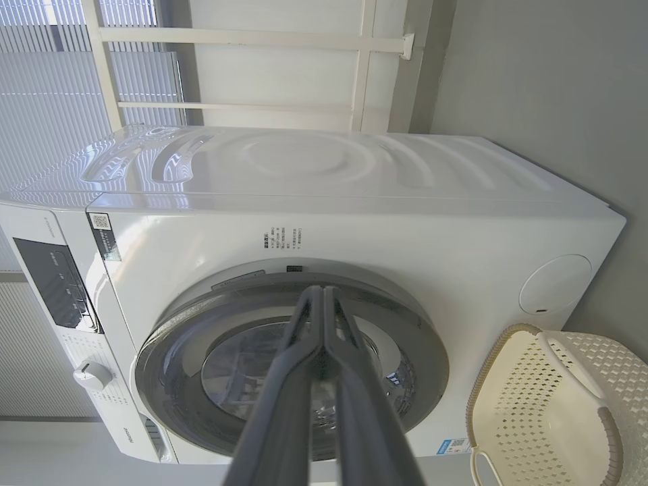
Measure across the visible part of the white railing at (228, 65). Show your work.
Real size ≈ 74.1 cm
Edge pixels: (96, 65), (368, 65)
Size in the image = 368 − 96 = 272 px
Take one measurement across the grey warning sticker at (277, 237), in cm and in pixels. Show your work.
Real size ≈ 4.4 cm
Edge pixels: (263, 237), (302, 237)
Size in the image = 302 − 263 = 39 px
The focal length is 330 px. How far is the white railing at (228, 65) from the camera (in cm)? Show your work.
Depth = focal length × real size / size in the image = 330 × 74.1 / 272 = 89.9 cm
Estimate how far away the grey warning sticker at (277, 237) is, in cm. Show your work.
Depth = focal length × real size / size in the image = 330 × 4.4 / 39 = 37.2 cm
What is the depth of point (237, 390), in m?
0.536
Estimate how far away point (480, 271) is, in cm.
42.2
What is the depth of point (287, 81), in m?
1.009
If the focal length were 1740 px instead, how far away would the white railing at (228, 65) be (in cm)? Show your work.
Depth = focal length × real size / size in the image = 1740 × 74.1 / 272 = 474.0 cm
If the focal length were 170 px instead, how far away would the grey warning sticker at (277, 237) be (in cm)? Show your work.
Depth = focal length × real size / size in the image = 170 × 4.4 / 39 = 19.2 cm
